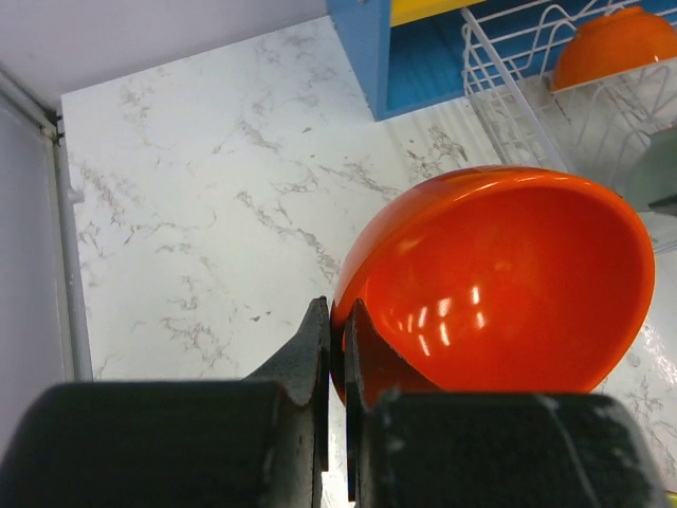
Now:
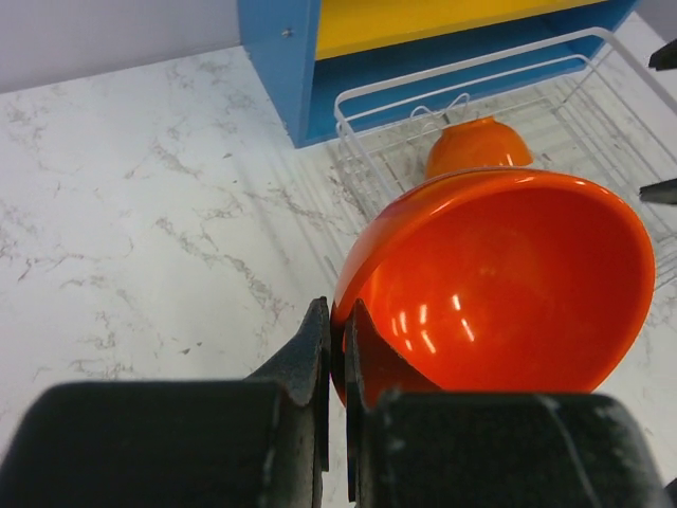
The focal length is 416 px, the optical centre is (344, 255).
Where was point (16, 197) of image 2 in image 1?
[125, 170]
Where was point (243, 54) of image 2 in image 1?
[329, 24]
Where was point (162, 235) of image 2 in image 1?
[242, 207]
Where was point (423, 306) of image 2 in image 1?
[445, 303]
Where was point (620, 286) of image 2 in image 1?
moved
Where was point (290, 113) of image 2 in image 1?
[369, 85]
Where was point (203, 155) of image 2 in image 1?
[284, 129]
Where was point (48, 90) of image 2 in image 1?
[154, 72]
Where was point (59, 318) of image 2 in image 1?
[153, 279]
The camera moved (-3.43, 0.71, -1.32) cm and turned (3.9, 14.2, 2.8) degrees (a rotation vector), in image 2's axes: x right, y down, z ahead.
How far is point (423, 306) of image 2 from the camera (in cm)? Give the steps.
In image 1: (445, 303)
Lens distortion: small
Without the rotation = (445, 303) rotated by (-3.9, -14.2, -2.8) degrees = (343, 328)
Disparity in x = 343 − 423 = -80 px
Pixels from centre = 343 − 344 = -1 px
Depth = (focal length × move right − pixels from centre × move ahead) ÷ disparity = (416 × (-3.43) − (-1) × (-1.32)) ÷ (-80) = (-1426.88 − 1.32) ÷ (-80) = -1428.2 ÷ (-80) = 17.9 cm
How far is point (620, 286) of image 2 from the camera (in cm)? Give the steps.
In image 1: it moved, so can't triangulate
Estimated depth ≈ 14.4 cm
